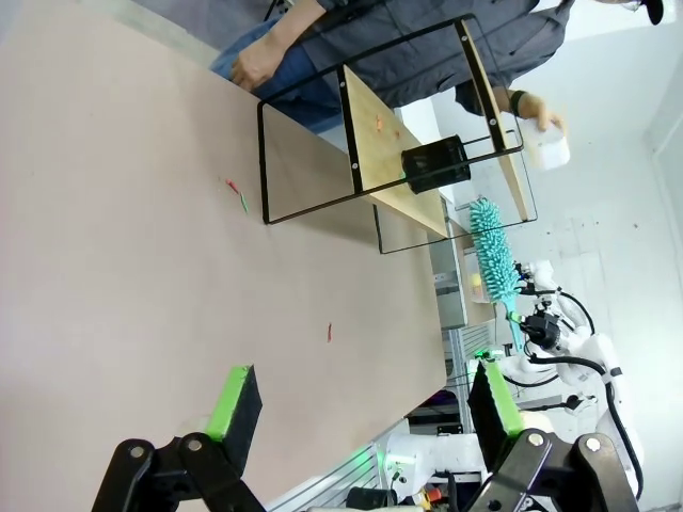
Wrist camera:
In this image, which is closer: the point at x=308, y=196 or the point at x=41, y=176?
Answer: the point at x=41, y=176
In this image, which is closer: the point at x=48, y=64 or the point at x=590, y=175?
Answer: the point at x=48, y=64
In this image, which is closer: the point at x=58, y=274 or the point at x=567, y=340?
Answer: the point at x=58, y=274
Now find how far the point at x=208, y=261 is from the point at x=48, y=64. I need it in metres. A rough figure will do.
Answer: roughly 0.30m
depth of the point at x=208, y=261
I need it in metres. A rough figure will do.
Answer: roughly 0.44m
